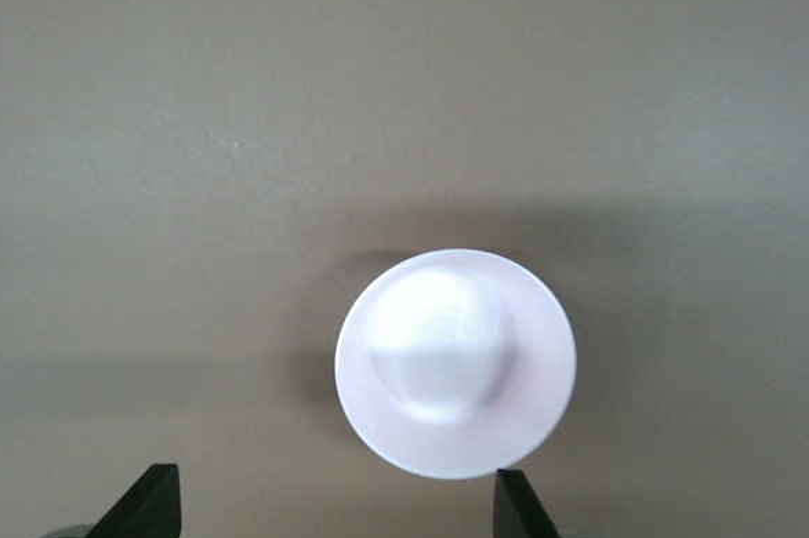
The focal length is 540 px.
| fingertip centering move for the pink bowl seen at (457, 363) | 2.4 inches right, then 0.4 inches up |
